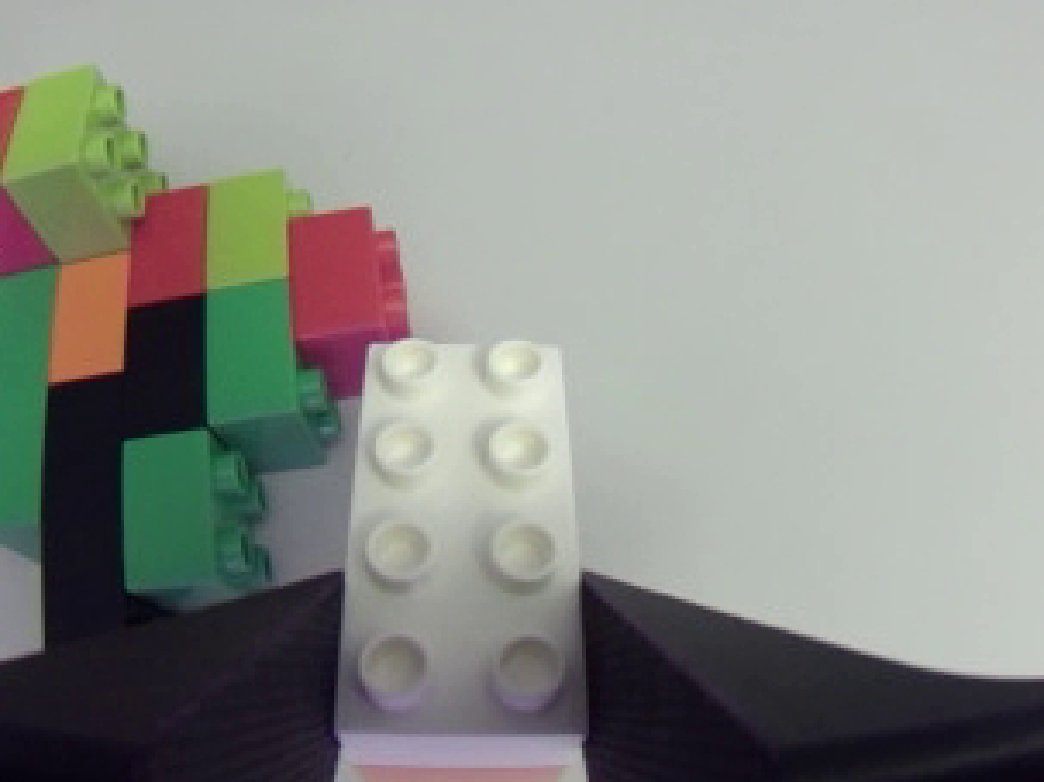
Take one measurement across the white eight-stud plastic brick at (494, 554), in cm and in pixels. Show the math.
Actual size: about 3.2 cm
Endpoints: (346, 554), (577, 554)
Size in the image = 577 - 346 = 231 px
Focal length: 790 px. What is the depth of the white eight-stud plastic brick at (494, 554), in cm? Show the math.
Distance from the camera = focal length * actual size / size in the image = 790 * 3.2 / 231 = 10.9 cm
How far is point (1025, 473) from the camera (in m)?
0.172
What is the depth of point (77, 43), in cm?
25.0
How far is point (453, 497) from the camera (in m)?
0.111
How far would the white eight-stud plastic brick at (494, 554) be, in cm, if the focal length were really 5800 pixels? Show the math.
Distance from the camera = focal length * actual size / size in the image = 5800 * 3.2 / 231 = 80.3 cm
